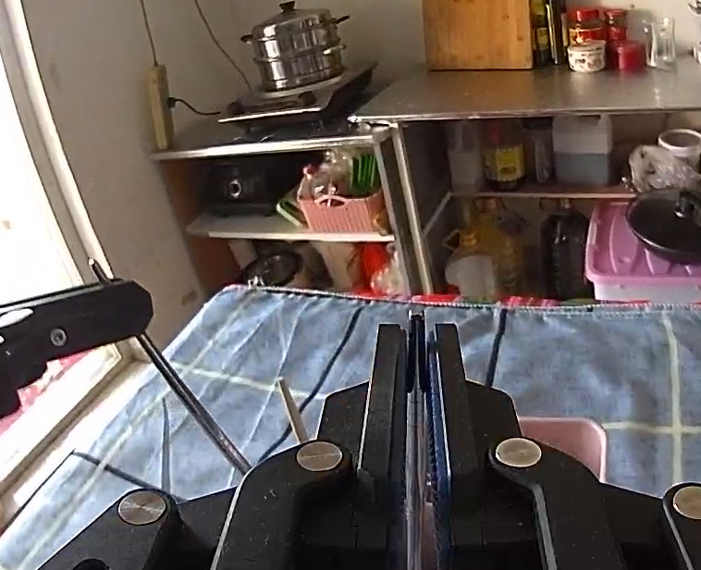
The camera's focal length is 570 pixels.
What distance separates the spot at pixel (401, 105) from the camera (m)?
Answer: Approx. 1.3 m
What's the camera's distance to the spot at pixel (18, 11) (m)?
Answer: Approx. 1.1 m
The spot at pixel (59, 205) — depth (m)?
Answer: Approx. 1.4 m
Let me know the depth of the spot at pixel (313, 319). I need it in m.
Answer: Approx. 0.6 m
